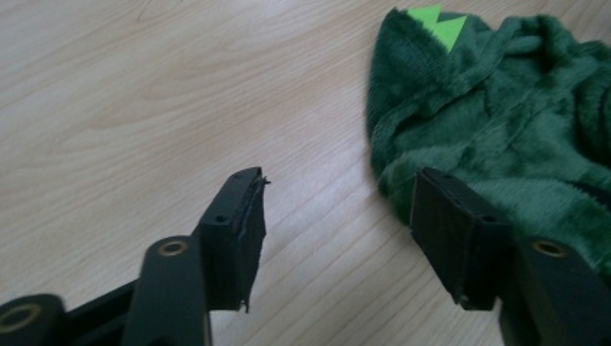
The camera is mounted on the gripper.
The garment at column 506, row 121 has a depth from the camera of 15.2 centimeters.
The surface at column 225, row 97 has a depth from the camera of 17.5 centimeters.
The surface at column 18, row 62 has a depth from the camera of 17.6 centimeters.
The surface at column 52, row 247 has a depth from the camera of 14.2 centimeters.
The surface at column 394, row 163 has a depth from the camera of 13.7 centimeters.
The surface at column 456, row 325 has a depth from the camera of 13.9 centimeters.
